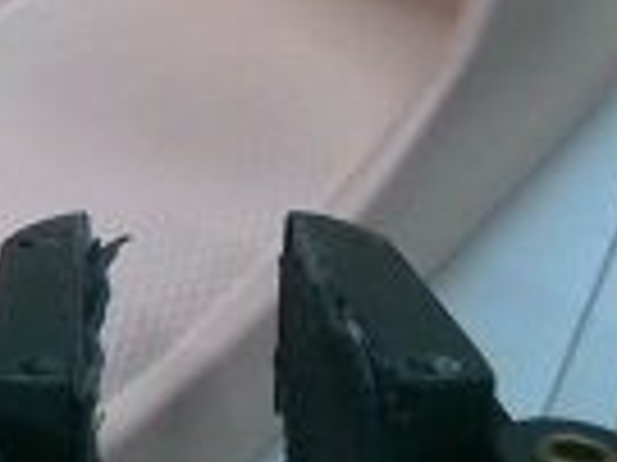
Q: What's the straight distance from the small white two-level rack seen at (605, 226) over to the spot at pixel (57, 249)?
A: around 11.7cm
Q: Give an estimate of the distance between the spot at pixel (61, 427) and the spot at pixel (38, 244).
A: around 2.9cm
Q: How far away from the viewer does the spot at pixel (38, 244) sit?
A: around 9.9cm
